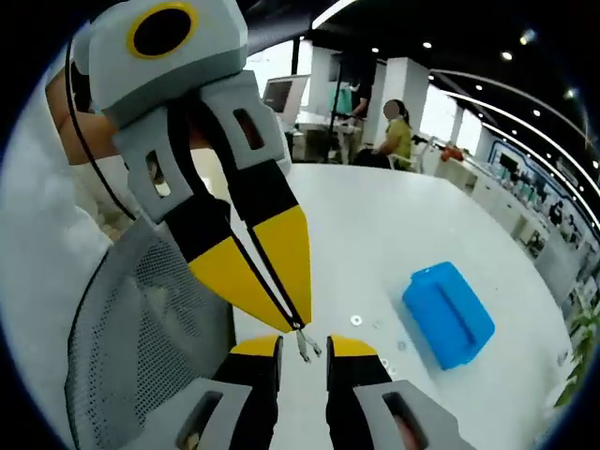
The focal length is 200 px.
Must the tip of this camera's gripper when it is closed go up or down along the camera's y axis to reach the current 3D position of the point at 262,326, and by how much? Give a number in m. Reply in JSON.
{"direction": "down", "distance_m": 0.054}

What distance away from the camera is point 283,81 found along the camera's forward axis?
647 millimetres

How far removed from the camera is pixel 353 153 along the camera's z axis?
7.793 ft

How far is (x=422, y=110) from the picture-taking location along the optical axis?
3.06 m

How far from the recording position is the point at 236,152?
7.1cm

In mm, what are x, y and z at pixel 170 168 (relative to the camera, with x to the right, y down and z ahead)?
(-53, -28, 62)

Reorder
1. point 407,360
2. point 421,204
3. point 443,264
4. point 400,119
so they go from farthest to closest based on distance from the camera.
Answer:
point 400,119 > point 421,204 > point 443,264 > point 407,360

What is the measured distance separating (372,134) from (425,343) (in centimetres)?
485.6

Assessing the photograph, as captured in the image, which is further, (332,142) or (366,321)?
(332,142)

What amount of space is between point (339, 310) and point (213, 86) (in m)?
0.29

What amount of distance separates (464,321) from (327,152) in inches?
79.96

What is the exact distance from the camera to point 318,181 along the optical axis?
1.995 ft

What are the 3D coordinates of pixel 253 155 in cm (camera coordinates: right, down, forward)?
(-2.0, -3.5, 7.4)

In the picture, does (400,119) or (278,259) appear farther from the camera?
(400,119)

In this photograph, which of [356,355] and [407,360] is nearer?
[356,355]

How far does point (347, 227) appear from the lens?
1.419ft

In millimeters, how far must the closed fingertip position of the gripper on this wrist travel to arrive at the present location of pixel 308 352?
127

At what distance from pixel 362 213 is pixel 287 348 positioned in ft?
1.23

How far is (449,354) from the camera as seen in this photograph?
0.19 metres

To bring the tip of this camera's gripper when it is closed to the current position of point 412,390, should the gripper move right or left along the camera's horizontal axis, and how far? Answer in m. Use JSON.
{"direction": "right", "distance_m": 0.034}

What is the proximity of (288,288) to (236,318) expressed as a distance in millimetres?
212

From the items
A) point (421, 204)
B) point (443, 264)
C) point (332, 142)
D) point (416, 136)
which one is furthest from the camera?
point (416, 136)

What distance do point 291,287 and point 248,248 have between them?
293 mm

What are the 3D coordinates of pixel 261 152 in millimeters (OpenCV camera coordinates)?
(-17, -36, 75)

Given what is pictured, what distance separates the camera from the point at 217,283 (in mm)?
70

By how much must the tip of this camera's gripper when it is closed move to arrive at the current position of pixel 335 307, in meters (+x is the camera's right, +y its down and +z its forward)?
(0.044, 0.038, 0.154)

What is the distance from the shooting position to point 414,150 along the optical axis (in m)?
2.42
